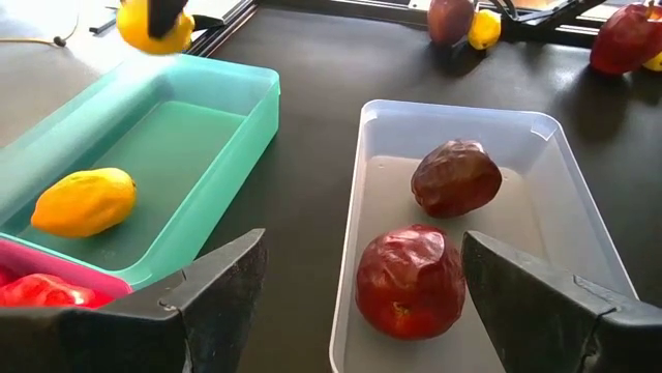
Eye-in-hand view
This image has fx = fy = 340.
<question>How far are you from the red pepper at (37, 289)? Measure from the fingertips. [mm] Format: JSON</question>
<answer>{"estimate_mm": 209}</answer>
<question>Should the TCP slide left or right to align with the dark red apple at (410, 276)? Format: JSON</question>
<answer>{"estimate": "right"}</answer>
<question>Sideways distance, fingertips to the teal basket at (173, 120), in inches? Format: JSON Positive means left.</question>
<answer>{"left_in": 8.1}</answer>
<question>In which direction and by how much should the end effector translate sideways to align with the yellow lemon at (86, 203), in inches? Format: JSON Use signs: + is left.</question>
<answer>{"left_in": 8.4}</answer>
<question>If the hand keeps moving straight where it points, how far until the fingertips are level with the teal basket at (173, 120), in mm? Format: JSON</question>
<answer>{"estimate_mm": 311}</answer>
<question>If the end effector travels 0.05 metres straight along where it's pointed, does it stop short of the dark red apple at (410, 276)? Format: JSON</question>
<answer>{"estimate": true}</answer>
